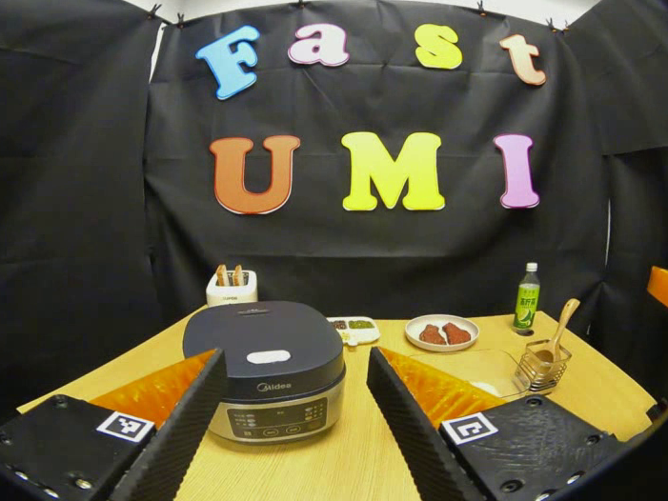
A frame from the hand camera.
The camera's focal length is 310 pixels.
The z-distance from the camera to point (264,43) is 87.2 cm.
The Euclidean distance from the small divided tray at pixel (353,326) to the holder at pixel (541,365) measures 50.6 cm.
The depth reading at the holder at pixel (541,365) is 39.3 cm.
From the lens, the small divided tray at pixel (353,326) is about 79.9 cm away.
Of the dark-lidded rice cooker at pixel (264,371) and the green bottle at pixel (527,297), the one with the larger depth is the green bottle.
